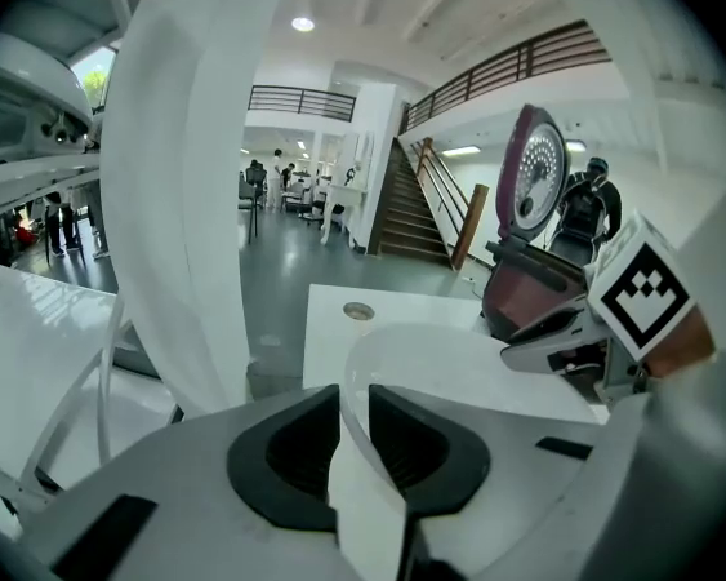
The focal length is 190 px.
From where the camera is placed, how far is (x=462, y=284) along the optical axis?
7.719 ft

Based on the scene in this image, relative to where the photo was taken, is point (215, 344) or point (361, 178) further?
point (361, 178)

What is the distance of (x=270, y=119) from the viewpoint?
143.96 inches

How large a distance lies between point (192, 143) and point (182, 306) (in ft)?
0.969

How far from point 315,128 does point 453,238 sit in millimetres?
4396

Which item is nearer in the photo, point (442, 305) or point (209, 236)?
point (209, 236)

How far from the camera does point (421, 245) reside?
292.6 cm

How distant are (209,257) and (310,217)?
3554 mm

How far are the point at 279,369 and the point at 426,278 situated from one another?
189.9cm

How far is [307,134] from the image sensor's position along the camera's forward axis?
161.53 inches

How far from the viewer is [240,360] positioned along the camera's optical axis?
0.582 m

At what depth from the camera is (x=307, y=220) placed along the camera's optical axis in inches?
138.22

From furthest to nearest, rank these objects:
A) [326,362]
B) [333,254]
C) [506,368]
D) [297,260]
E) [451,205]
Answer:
1. [451,205]
2. [333,254]
3. [297,260]
4. [326,362]
5. [506,368]

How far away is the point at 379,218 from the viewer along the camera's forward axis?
2.239m

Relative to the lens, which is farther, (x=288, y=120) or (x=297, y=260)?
(x=288, y=120)

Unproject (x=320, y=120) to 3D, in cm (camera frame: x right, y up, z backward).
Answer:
(-102.8, 438.4, -398.5)

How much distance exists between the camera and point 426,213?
3.260 m

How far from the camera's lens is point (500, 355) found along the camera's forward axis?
0.183m

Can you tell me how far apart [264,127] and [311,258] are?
454.6 centimetres

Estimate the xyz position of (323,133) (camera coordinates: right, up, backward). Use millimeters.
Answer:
(-978, 4073, -4159)

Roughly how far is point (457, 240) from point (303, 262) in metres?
2.208

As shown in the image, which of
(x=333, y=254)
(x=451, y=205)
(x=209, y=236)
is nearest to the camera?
(x=209, y=236)

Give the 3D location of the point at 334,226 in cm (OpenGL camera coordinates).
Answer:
(-50.9, 116.9, -341.2)
